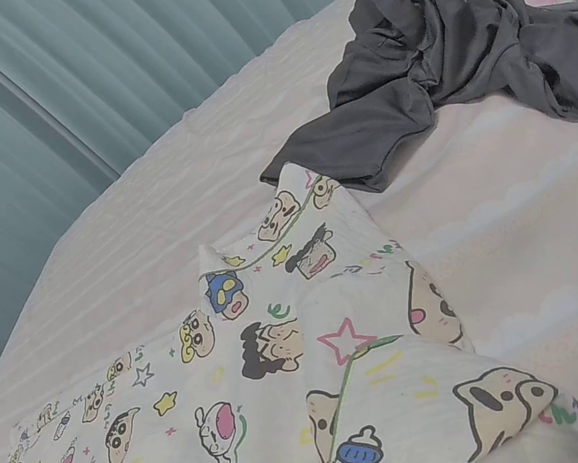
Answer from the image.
Q: Seen from the camera, which is farther off, point (x=380, y=280) or point (x=326, y=79)?
A: Point (x=326, y=79).
Q: Give the depth of point (x=394, y=427) relative to the camera.
A: 4.7 inches.
Q: What's the range from the camera to point (x=336, y=48)?
A: 25.0 inches.
